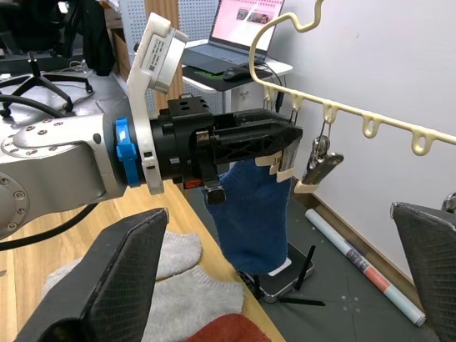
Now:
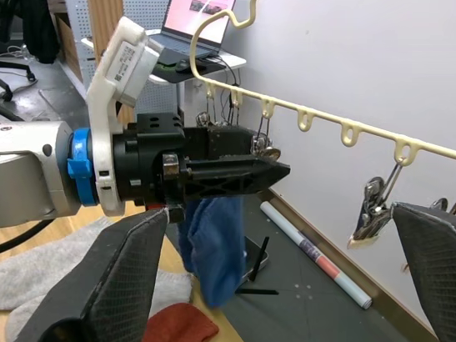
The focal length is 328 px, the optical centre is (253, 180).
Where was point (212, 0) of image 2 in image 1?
[258, 8]
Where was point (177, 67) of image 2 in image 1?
[225, 76]
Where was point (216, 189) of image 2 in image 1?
moved
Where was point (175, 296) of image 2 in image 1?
[227, 306]
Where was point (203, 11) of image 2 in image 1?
[249, 19]
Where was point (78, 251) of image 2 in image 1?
hidden
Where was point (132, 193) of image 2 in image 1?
moved
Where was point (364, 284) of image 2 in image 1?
[417, 299]
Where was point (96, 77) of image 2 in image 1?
moved
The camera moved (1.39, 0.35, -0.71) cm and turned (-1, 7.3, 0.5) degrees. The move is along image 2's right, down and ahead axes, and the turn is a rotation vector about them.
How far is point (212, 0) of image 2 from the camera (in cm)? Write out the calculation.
Same point in image 1: (258, 8)
Lens distortion: small
With the camera's turn undone = (258, 8) rotated by (1, -7.3, -0.5) degrees = (214, 0)
Shift in x = 214 - 212 = 2 px, too small to triangulate
Depth by eye ~ 106.5 cm
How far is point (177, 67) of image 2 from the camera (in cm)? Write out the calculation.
Same point in image 1: (225, 76)
Lens distortion: small
With the camera's turn undone = (225, 76) rotated by (1, -7.3, -0.5) degrees = (181, 68)
Shift in x = 181 - 177 = 4 px, too small to triangulate
Depth by eye ~ 98.9 cm
